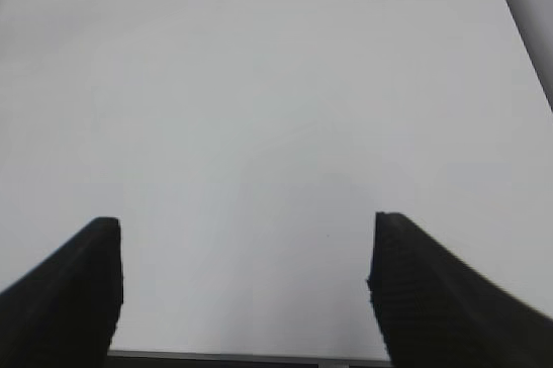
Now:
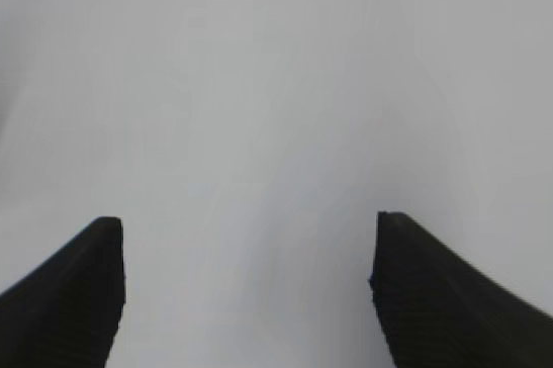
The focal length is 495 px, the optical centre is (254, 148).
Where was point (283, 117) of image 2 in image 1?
[220, 1]
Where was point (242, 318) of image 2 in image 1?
[191, 113]
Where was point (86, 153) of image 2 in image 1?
[65, 23]
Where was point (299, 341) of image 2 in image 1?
[235, 123]
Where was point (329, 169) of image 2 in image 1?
[254, 29]
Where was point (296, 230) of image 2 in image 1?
[231, 63]
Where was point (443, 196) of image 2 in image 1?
[336, 41]
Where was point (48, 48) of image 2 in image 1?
out of view
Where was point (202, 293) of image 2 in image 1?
[160, 101]
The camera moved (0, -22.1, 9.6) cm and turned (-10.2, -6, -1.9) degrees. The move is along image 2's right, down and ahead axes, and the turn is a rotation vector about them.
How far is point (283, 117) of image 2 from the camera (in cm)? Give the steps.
Same point in image 1: (220, 1)
Lens distortion: small
Corrected for the turn = (220, 1) rotated by (10.2, 6, 1.9) degrees = (278, -101)
Parallax in y = -101 - 117 = -218 px
Pixels from centre = -101 - 148 = -249 px
Depth = (focal length * move down - pixels from centre * move ahead) / parallax = (495 * (-22.1) - (-249) * 9.6) / (-218) = (-10939.5 - (-2390.4)) / (-218) = -8549.1 / (-218) = 39.2 cm
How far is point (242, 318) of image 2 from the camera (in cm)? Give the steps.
Same point in image 1: (191, 113)
Lens distortion: small
Corrected for the turn = (191, 113) rotated by (10.2, 6, 1.9) degrees = (245, 22)
Parallax in y = 22 - 318 = -296 px
Pixels from centre = 22 - 148 = -126 px
Depth = (focal length * move down - pixels from centre * move ahead) / parallax = (495 * (-22.1) - (-126) * 9.6) / (-296) = (-10939.5 - (-1209.6)) / (-296) = -9729.9 / (-296) = 32.9 cm
